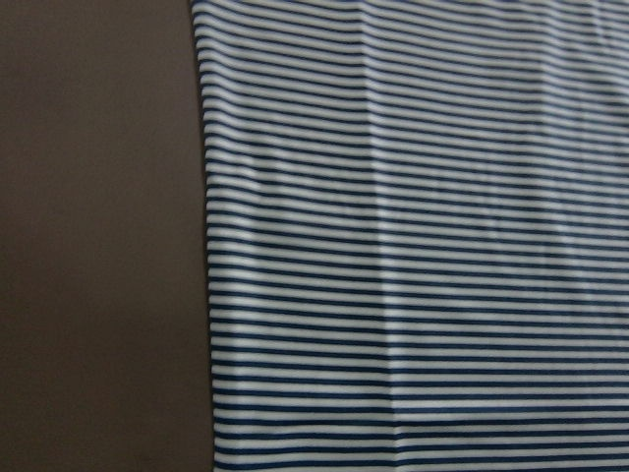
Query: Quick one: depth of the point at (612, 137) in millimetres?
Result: ~270 millimeters
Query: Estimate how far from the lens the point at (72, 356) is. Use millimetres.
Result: ~193 millimeters
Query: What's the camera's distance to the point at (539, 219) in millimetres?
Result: ~248 millimeters
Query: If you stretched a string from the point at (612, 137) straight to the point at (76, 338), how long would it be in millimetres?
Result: ~306 millimeters
